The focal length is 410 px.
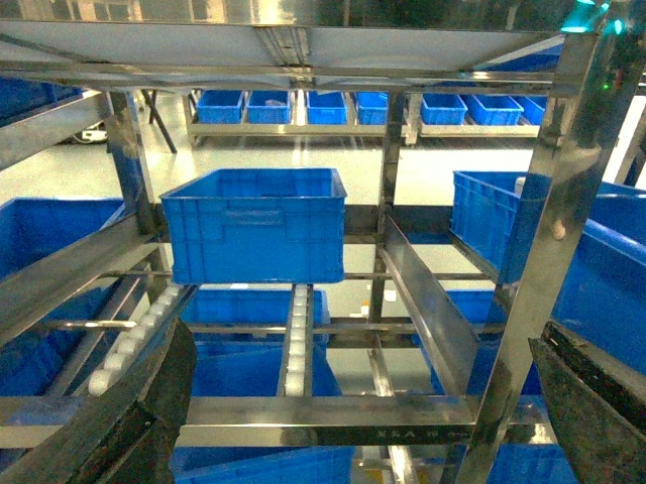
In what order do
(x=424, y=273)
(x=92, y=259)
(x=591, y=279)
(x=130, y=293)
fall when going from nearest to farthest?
(x=591, y=279) < (x=424, y=273) < (x=92, y=259) < (x=130, y=293)

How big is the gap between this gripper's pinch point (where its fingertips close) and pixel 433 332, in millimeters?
561

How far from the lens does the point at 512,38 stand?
1.020 feet

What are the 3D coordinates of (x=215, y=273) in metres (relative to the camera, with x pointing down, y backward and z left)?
(0.041, -0.733, 0.212)

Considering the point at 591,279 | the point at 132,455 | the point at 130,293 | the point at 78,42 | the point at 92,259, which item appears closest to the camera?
the point at 132,455

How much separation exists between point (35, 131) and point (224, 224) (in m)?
0.387

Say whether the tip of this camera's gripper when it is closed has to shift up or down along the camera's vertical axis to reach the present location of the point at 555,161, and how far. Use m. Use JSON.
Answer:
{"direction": "up", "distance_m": 0.087}

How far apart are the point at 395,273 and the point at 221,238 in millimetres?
392

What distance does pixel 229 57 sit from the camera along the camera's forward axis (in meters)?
0.435

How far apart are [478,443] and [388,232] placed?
0.661 metres

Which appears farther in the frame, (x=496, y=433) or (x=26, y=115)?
(x=26, y=115)

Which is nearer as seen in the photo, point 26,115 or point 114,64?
point 114,64

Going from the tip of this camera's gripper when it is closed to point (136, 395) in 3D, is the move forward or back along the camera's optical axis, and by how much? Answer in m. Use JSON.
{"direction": "back", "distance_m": 0.022}

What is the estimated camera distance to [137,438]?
7.9cm

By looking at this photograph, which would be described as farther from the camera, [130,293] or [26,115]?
[130,293]

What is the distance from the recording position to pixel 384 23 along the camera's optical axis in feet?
0.813

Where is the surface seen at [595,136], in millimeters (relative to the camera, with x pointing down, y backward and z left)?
(-79, -280, -181)

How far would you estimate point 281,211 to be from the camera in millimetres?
695

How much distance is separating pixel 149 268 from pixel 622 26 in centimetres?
113.3

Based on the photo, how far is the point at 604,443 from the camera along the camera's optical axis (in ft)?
0.245

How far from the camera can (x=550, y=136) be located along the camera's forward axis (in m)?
0.294

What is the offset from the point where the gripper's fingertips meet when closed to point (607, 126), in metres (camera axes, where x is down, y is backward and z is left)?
(-0.108, -0.177, -0.178)

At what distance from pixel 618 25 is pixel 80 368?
1.009 metres

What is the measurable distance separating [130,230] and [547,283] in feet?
3.217

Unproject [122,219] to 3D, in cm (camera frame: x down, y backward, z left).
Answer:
(-7.8, -99.1, 51.4)

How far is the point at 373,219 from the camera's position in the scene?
3.703 ft

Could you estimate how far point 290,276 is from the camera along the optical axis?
0.745 metres
